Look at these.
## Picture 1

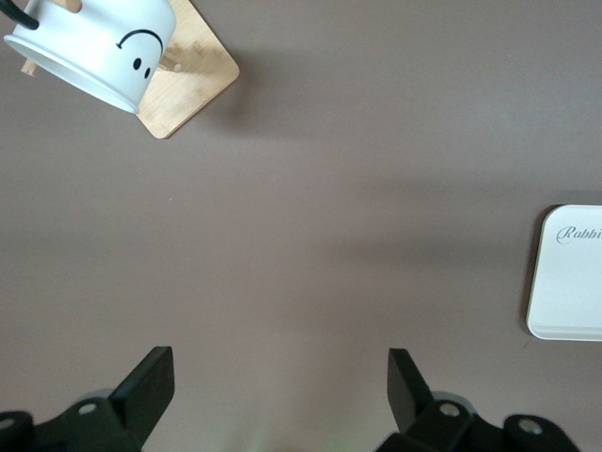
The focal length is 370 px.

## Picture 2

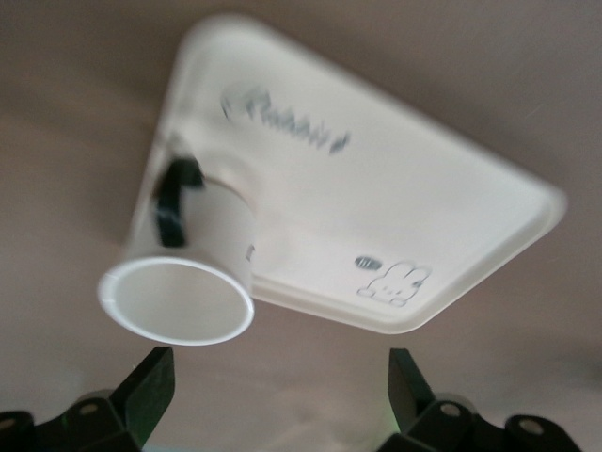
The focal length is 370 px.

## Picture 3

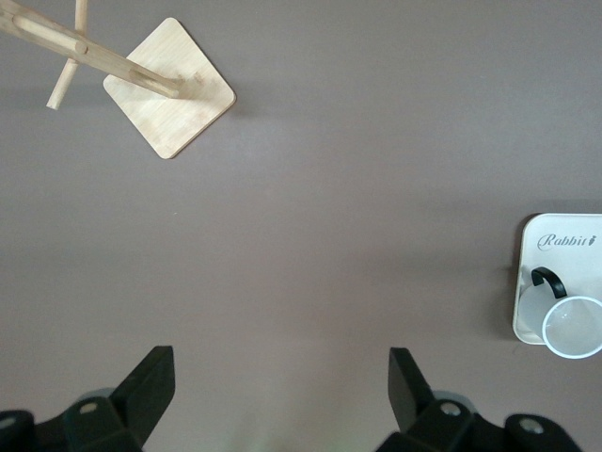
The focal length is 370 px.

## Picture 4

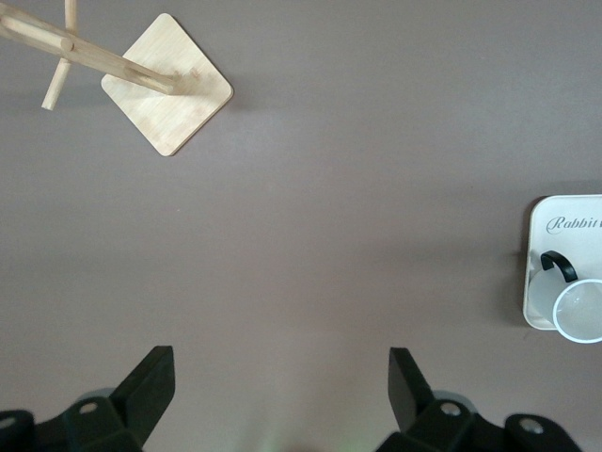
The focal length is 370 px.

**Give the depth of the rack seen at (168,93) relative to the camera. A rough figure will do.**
55 cm.

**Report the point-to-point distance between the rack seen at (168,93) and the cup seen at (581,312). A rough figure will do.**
72 cm.

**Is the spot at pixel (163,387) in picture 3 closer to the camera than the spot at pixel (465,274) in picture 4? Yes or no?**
Yes.

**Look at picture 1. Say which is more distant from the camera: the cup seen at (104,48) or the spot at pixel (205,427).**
The spot at pixel (205,427).

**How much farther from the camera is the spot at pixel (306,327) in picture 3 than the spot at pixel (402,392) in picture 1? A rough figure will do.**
51 cm.

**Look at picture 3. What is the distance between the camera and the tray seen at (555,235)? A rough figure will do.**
58 cm.

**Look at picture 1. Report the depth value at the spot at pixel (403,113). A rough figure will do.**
53 cm.

